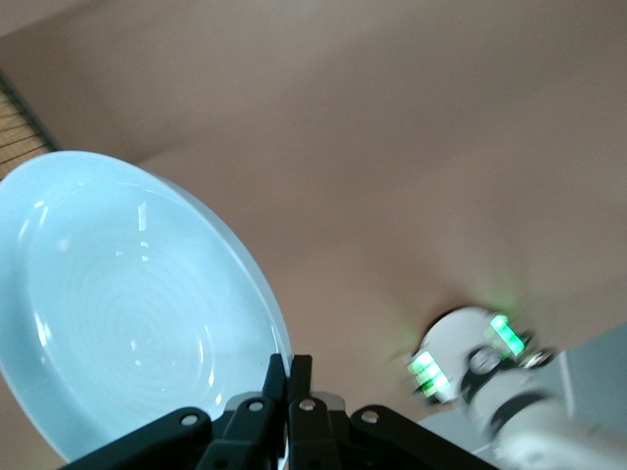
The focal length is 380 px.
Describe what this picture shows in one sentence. A black gripper holds a glossy pale blue dish, with a white robotic-looking device with glowing green lights and a plain beige surface behind it.
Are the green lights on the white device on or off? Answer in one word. On
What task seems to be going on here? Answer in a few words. A gripper holding a dish
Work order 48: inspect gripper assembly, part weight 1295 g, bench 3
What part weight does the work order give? 1295 g
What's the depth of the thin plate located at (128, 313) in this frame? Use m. 0.185 m.
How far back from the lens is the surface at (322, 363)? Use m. 0.680 m.
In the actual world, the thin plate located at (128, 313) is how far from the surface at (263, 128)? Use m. 0.351 m.
